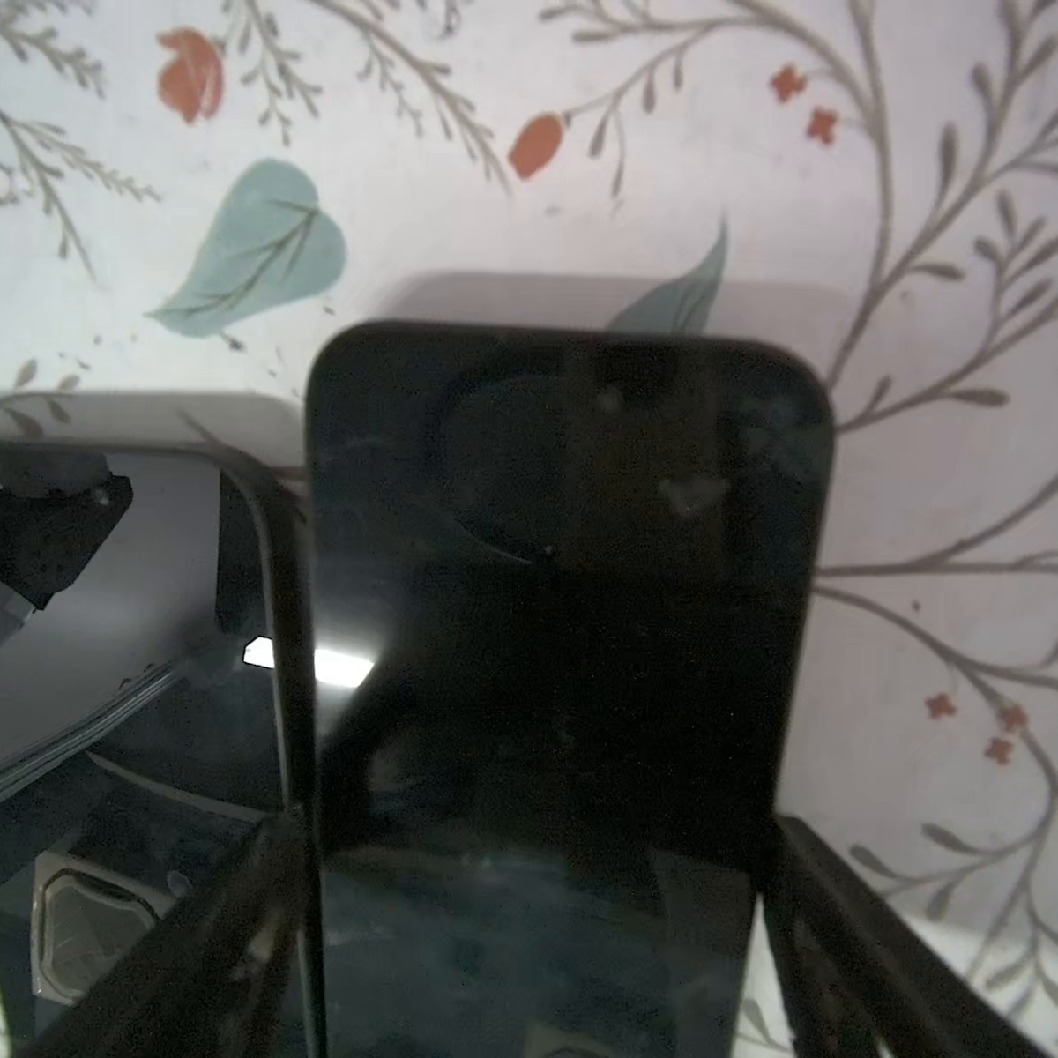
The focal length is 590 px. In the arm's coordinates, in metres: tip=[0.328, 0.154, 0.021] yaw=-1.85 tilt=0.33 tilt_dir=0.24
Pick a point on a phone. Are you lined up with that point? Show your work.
Phone: pixel (569, 494)
Spot straight below the gripper: (526, 850)
Error right in the picture ≈ 0.007 m
Error up in the picture ≈ 0.054 m
Picture right, in the arm's axes = (cos(yaw), sin(yaw)) = (cos(-1.85), sin(-1.85)) = (-0.276, -0.961)
Picture up, in the arm's axes = (-sin(yaw), cos(yaw)) = (0.961, -0.276)
Move = error right × picture right + error up × picture up = 0.007 × (-0.276, -0.961) + 0.054 × (0.961, -0.276) = (0.050, -0.022) m
New position = tip + move = (0.328, 0.154) + (0.050, -0.022) = (0.378, 0.132) m
Distance to move = √(0.050² + (-0.022)²) = 0.055 m
Lined up (within 0.02 m)? 0.055 ≥ 0.02, so no
